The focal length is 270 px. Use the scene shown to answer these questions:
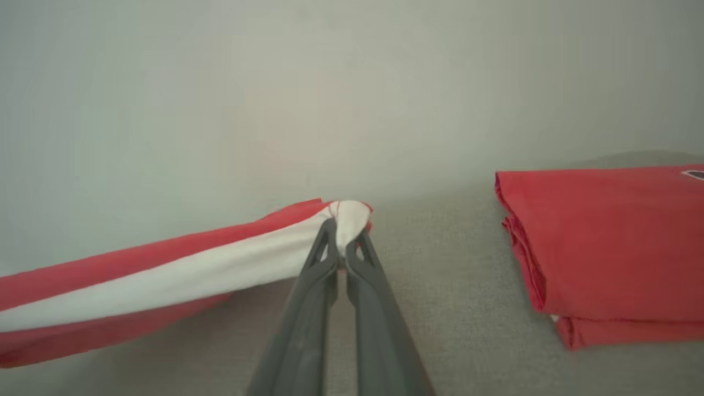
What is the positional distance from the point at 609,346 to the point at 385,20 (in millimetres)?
410

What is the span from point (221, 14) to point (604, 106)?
22.07 inches

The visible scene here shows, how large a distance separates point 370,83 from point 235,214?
359 mm

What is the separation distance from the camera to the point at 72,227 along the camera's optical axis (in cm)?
61.4

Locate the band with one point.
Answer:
(165, 280)

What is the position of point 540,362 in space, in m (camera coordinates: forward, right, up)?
(0.166, 0.120, -0.091)

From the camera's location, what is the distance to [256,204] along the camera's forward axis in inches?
20.76

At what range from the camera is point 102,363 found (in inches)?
10.52

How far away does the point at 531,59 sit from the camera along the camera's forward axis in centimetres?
35.5

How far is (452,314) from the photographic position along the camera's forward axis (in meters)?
0.212

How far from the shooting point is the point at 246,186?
1.667ft

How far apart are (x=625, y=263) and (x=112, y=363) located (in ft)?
1.488

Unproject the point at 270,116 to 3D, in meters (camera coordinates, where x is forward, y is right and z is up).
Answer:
(0.434, -0.132, 0.167)

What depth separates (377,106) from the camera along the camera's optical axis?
40.9 cm

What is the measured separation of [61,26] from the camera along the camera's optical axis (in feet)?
1.273

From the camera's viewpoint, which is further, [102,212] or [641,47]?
[102,212]

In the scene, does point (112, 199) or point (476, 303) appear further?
point (112, 199)

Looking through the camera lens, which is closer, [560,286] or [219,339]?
[560,286]
